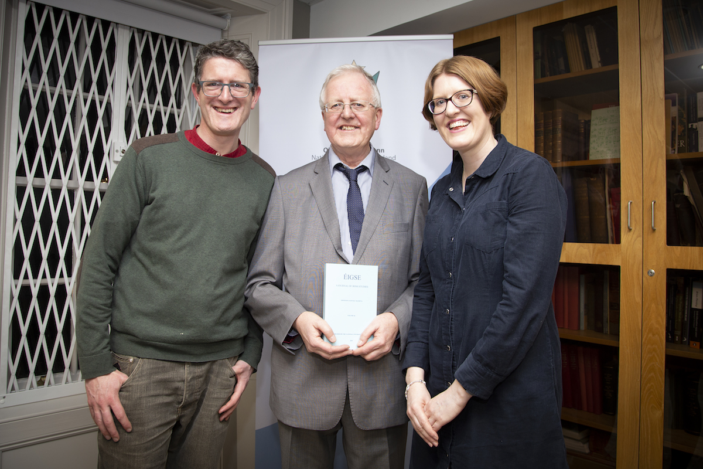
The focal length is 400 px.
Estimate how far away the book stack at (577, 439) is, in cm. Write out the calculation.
Edges: (576, 423), (576, 451)
Physical size ≈ 14.3 cm
Apparent size = 451 - 423 = 28 px
Distance = focal length · physical size / apparent size = 400 · 14.3 / 28 = 204.3 cm
